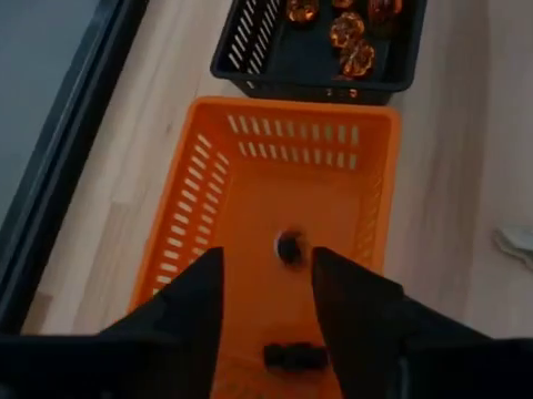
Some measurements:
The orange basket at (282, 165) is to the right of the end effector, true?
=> Yes
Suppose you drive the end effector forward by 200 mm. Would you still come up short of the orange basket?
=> No
